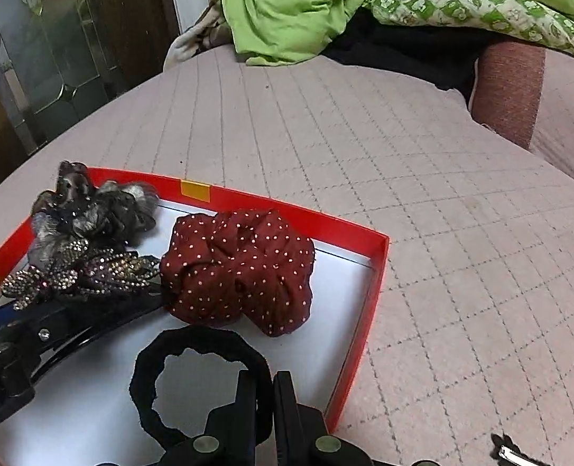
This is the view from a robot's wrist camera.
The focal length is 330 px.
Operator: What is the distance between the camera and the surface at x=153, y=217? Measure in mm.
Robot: Approx. 226 millimeters.
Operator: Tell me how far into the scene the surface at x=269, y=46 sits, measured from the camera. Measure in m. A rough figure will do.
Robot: Approx. 0.46 meters.
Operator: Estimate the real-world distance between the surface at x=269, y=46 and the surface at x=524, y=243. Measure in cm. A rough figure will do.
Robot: Approx. 44 centimeters.
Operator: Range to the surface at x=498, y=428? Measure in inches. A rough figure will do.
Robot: Approx. 5 inches.
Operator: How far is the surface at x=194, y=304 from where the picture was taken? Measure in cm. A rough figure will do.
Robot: Approx. 16 centimeters.
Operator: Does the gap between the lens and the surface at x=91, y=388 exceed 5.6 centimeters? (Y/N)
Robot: Y.
